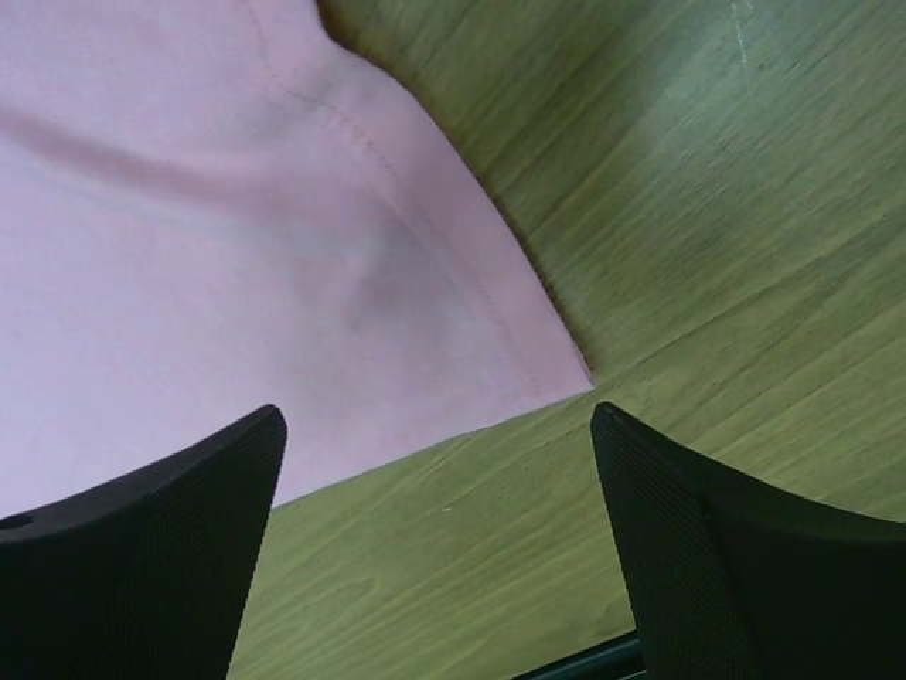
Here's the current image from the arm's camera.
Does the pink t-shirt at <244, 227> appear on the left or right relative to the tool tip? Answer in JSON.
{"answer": "left"}
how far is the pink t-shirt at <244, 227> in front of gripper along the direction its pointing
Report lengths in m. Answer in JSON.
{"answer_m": 0.049}
